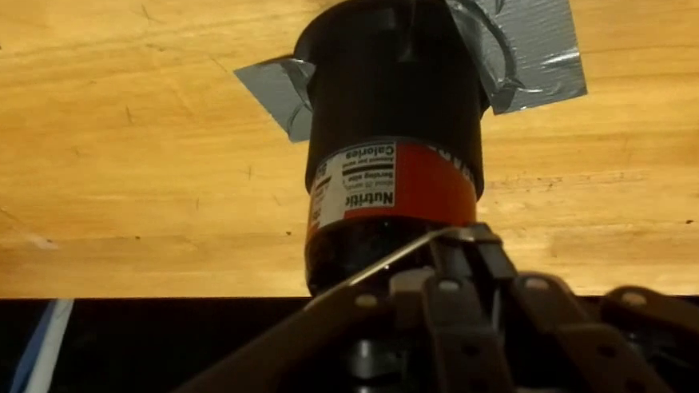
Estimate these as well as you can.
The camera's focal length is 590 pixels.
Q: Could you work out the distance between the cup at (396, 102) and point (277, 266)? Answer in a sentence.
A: The real-world distance between the cup at (396, 102) and point (277, 266) is approximately 13 inches.
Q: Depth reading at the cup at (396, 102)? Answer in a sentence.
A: The distance from the camera to the cup at (396, 102) is 10 inches.
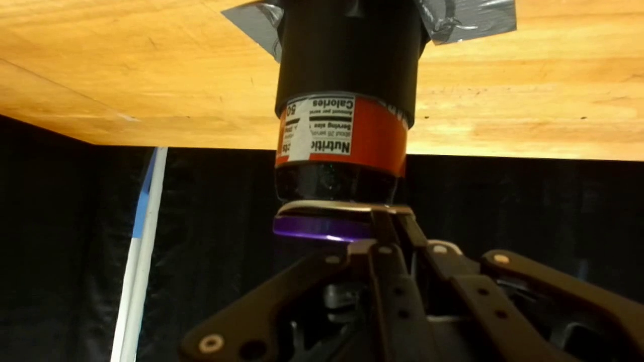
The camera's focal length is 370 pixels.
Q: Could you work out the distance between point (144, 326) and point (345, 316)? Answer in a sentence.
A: The real-world distance between point (144, 326) and point (345, 316) is approximately 38 inches.
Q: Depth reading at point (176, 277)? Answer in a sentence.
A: The distance from the camera to point (176, 277) is 36 inches.
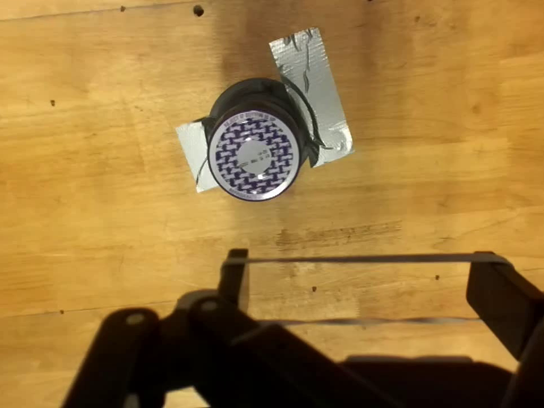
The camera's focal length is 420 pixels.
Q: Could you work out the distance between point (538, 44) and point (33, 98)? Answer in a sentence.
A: The real-world distance between point (538, 44) and point (33, 98) is approximately 19 inches.
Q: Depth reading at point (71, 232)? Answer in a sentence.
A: The distance from the camera to point (71, 232) is 18 inches.
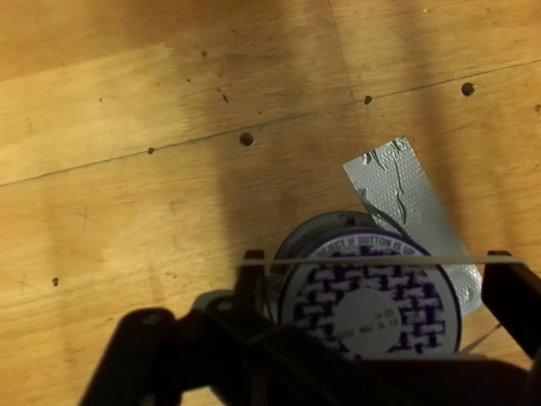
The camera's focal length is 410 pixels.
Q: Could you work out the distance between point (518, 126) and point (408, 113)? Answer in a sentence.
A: The real-world distance between point (518, 126) and point (408, 113) is approximately 3 inches.
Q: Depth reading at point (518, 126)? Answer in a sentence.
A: The distance from the camera to point (518, 126) is 11 inches.
